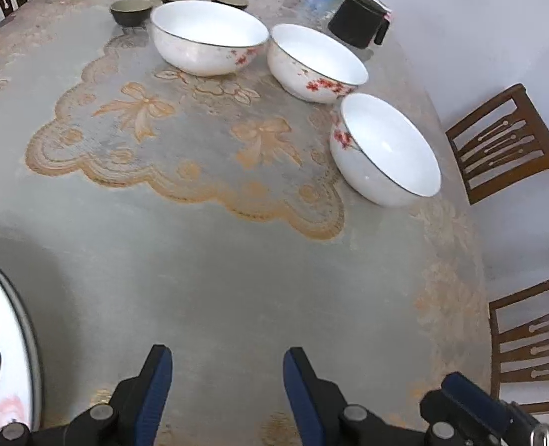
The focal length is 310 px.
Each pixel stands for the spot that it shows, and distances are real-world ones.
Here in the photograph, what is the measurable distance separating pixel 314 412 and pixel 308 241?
192 mm

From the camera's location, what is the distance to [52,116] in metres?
0.22

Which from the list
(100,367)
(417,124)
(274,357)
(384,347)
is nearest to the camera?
(100,367)

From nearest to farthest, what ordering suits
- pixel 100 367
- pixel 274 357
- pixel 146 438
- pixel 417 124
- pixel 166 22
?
pixel 146 438, pixel 100 367, pixel 274 357, pixel 166 22, pixel 417 124

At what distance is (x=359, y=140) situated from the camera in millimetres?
320

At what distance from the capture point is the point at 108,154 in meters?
0.23

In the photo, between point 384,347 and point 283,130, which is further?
point 283,130

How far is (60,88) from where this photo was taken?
0.797 ft

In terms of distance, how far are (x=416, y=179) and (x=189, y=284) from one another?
0.26m

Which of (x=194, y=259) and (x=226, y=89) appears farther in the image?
(x=226, y=89)

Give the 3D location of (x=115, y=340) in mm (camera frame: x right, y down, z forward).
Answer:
(-102, 74, 167)

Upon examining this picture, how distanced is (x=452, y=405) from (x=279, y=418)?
4.78 inches

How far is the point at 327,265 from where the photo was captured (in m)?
0.26

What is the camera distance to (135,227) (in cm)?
20.8

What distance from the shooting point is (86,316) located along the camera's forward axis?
166 mm

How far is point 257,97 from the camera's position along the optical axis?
0.33m

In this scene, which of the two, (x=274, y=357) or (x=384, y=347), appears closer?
(x=274, y=357)

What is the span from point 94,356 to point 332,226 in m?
0.22

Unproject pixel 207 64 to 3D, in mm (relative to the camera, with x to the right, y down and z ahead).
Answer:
(-59, -161, 272)

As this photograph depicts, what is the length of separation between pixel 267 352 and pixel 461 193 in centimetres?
41.1

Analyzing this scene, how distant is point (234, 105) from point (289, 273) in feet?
0.61

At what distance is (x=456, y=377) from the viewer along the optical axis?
15.8 cm

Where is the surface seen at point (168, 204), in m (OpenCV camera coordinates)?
(-0.081, -0.016, 0.226)
